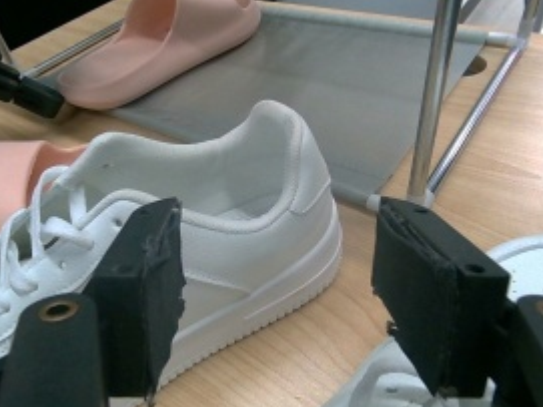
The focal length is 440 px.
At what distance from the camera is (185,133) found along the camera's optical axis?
0.381m

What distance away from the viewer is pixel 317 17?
525 millimetres

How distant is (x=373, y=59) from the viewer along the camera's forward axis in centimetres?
43.8

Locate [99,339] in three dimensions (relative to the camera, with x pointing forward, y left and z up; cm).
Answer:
(6.1, 2.5, -2.0)

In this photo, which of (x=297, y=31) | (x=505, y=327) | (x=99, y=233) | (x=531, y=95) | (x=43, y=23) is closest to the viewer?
(x=505, y=327)

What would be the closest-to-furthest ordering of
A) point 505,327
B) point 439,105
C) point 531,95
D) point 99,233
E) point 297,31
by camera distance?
point 505,327
point 99,233
point 439,105
point 531,95
point 297,31

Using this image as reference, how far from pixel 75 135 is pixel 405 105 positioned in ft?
1.002

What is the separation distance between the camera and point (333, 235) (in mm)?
240

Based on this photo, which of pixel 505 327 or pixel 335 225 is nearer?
pixel 505 327

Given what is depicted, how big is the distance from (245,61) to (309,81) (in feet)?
0.283

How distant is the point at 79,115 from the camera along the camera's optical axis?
0.434 meters

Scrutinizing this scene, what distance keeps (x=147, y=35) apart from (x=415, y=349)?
1.572 ft

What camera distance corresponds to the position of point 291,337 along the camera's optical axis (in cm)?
23.8

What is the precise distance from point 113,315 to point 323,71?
0.400m

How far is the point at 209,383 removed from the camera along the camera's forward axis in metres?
0.223

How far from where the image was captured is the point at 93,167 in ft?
0.669

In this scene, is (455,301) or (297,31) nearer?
(455,301)

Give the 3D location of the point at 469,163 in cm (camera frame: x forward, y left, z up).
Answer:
(32.1, -14.1, 2.9)

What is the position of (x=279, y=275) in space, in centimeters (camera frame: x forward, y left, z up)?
(21.9, -0.4, -3.6)

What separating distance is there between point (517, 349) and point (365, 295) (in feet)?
0.617

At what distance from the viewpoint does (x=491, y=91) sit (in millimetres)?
369

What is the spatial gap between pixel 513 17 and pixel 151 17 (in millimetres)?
1842
